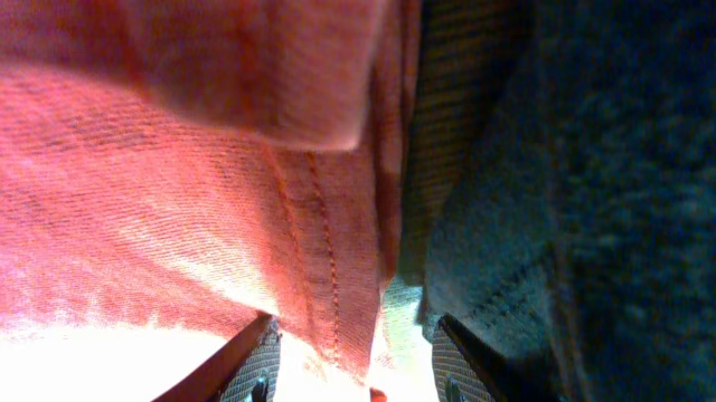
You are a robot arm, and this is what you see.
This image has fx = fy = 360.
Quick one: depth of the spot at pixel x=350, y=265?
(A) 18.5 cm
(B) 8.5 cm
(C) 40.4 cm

(B) 8.5 cm

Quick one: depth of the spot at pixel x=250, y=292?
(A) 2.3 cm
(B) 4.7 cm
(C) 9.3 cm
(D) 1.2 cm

(C) 9.3 cm

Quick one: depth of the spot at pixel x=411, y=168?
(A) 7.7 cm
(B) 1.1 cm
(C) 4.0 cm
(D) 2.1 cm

(A) 7.7 cm

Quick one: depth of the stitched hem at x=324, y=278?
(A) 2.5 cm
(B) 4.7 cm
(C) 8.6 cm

(C) 8.6 cm

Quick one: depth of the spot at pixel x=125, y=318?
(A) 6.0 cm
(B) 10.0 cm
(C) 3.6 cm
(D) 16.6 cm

(B) 10.0 cm

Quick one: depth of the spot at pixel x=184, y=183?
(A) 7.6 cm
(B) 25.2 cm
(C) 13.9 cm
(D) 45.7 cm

(A) 7.6 cm

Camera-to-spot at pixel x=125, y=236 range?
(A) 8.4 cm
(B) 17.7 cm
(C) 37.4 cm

(A) 8.4 cm

